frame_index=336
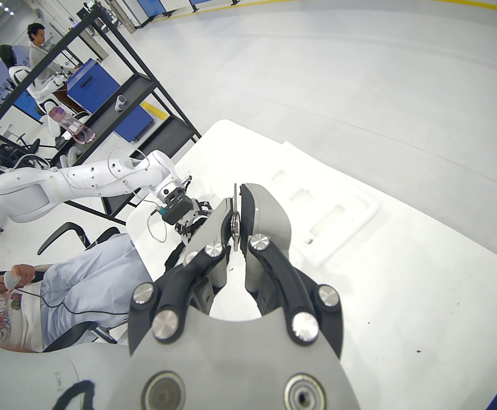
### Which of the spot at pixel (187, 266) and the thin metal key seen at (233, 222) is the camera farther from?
The thin metal key seen at (233, 222).

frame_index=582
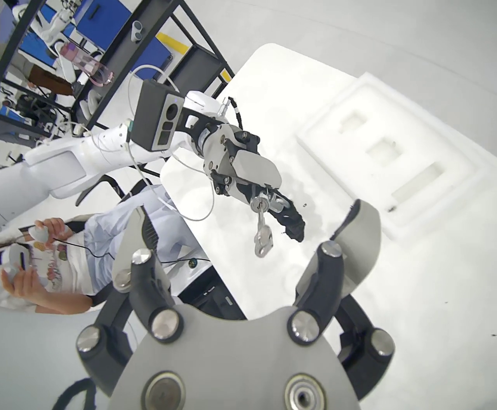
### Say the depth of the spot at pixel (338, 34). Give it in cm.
Roughly 111.3 cm.

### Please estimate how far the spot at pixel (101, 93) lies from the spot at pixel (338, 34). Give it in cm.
Roughly 142.3 cm.

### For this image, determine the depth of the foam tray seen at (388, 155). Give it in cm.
Roughly 35.5 cm.

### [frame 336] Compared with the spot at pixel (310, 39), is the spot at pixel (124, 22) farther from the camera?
Yes.

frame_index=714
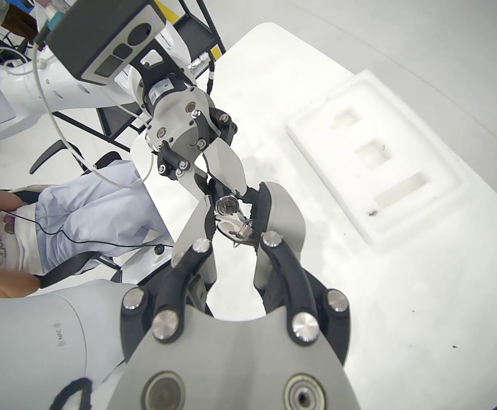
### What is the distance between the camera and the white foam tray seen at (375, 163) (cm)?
Roughly 34.8 cm.

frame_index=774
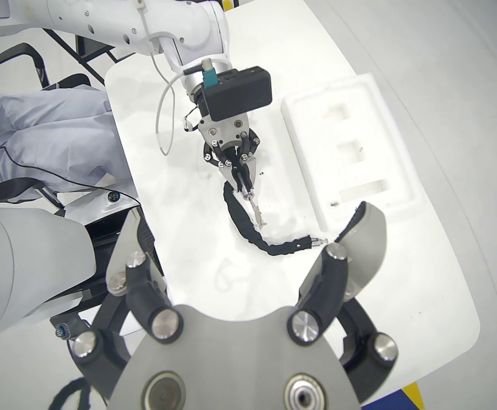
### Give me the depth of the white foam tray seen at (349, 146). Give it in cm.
Roughly 38.8 cm.

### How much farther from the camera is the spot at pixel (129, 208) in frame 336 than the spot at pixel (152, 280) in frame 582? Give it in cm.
160.4 cm.

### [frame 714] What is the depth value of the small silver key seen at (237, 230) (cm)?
Roughly 14.1 cm.

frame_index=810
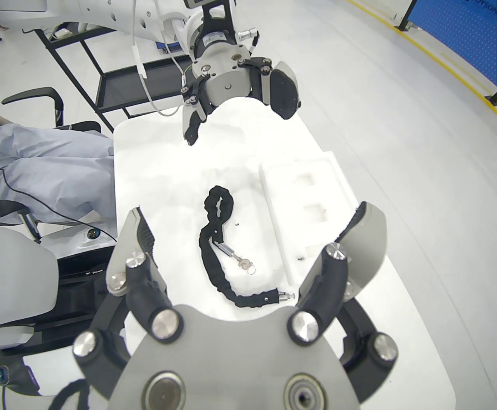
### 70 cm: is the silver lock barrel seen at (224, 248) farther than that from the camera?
No.

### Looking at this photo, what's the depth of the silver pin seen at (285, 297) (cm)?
Roughly 39.1 cm.

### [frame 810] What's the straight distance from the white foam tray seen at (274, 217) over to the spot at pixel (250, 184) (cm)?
Roughly 12.3 cm.

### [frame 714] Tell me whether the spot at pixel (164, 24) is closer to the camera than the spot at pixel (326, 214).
Yes.

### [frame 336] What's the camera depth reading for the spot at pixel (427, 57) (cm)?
Roughly 122.5 cm.

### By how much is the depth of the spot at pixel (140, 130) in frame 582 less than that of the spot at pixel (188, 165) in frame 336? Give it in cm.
53.7 cm.

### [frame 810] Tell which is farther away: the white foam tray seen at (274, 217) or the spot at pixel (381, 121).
The spot at pixel (381, 121).

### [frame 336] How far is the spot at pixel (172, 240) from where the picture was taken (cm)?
Roughly 60.7 cm.

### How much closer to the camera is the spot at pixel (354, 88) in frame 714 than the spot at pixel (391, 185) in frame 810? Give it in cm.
80.9 cm.

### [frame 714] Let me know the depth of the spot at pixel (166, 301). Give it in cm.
Roughly 6.3 cm.

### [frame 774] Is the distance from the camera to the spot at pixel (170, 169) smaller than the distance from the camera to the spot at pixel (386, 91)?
Yes.

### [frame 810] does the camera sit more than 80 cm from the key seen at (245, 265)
No.

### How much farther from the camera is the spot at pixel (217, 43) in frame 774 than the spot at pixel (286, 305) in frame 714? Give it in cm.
19.4 cm.

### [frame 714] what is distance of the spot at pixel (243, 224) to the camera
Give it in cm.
Roughly 14.3 cm.

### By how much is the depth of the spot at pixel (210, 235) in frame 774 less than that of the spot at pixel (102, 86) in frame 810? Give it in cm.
60.7 cm.

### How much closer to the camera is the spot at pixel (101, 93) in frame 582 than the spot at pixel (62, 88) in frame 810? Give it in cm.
84.7 cm.

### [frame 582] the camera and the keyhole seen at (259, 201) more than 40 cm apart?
No.

